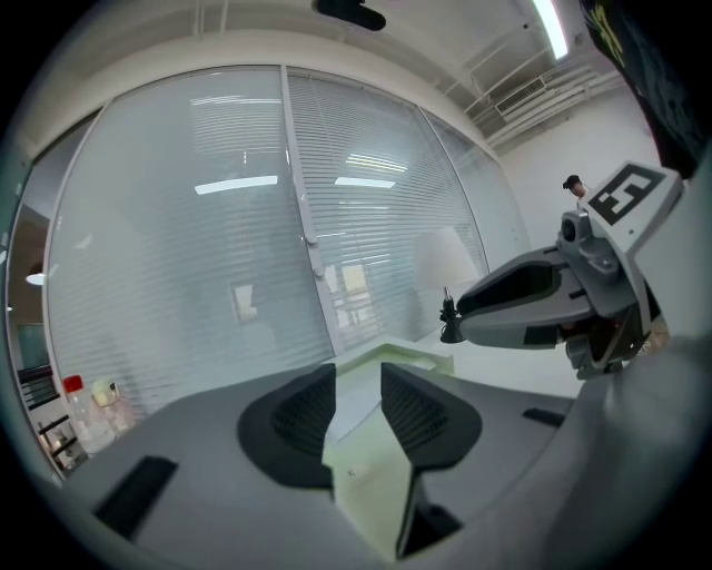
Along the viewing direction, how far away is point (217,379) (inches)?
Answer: 12.8 in
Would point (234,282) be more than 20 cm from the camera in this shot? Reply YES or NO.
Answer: YES
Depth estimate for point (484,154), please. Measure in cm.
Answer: 139.6 cm
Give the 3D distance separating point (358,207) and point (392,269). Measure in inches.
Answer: 9.8 in
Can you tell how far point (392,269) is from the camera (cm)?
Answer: 58.6 cm
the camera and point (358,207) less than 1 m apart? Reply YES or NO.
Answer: YES
